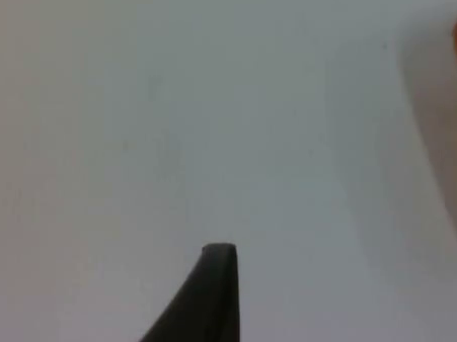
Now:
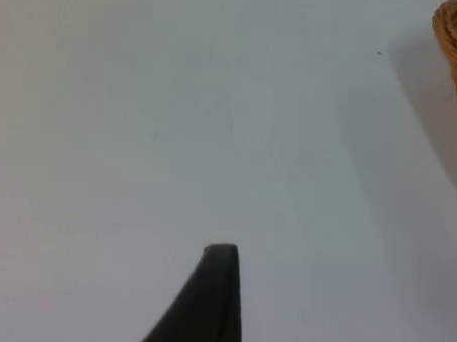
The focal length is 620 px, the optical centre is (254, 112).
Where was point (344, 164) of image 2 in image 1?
[336, 192]
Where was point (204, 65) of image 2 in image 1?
[182, 48]
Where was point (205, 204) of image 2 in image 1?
[181, 238]
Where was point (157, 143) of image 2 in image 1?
[127, 153]
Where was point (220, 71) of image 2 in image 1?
[201, 58]
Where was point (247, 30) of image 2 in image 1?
[234, 2]
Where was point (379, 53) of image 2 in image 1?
[384, 44]
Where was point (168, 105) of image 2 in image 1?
[140, 103]
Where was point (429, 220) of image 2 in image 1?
[424, 267]
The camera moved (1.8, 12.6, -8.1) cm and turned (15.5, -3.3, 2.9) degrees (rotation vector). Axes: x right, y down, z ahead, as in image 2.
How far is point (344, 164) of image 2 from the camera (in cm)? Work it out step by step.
In image 1: (336, 192)
Lens distortion: small
With the camera's turn undone = (336, 192) rotated by (-15.5, 3.3, -2.9) degrees = (389, 369)
Shift in y = 369 - 164 = 205 px
Pixels from centre = 369 - 112 = 257 px
Depth = (focal length · move down - pixels from centre · move ahead) / shift = (620 · 12.6 - 257 · (-8.1)) / 205 = (7812 - (-2081.7)) / 205 = 9893.7 / 205 = 48.3 cm
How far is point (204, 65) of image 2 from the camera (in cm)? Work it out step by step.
In image 1: (182, 48)
Lens distortion: small
With the camera's turn undone = (182, 48) rotated by (-15.5, 3.3, -2.9) degrees = (219, 220)
Shift in y = 220 - 65 = 155 px
Pixels from centre = 220 - 112 = 108 px
Depth = (focal length · move down - pixels from centre · move ahead) / shift = (620 · 12.6 - 108 · (-8.1)) / 155 = (7812 - (-874.8)) / 155 = 8686.8 / 155 = 56.0 cm
